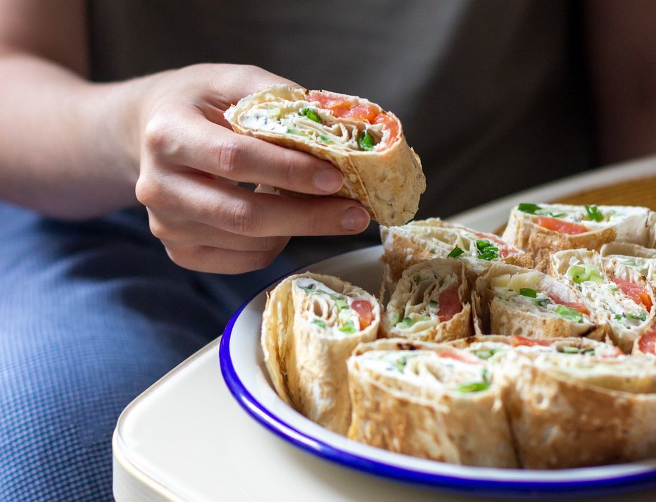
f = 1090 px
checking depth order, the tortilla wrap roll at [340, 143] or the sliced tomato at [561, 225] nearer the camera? The tortilla wrap roll
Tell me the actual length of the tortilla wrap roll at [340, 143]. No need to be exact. Roughly 7 centimetres
